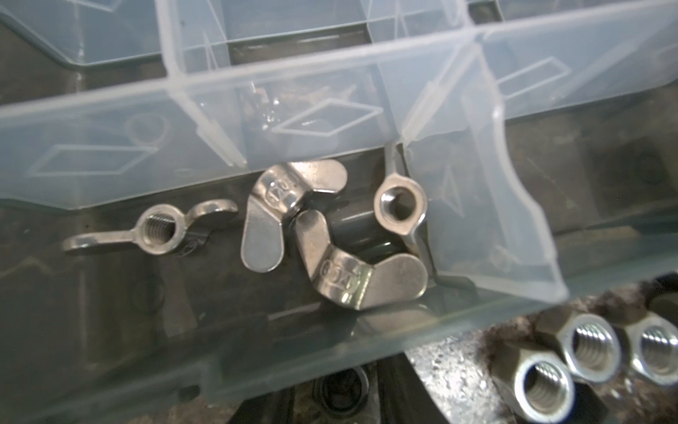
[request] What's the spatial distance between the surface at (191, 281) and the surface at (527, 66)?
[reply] 0.142 m.
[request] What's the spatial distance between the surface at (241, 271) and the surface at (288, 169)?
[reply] 0.045 m.
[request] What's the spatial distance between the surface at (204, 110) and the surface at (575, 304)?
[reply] 0.163 m.
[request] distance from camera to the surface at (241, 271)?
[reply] 0.102 m.
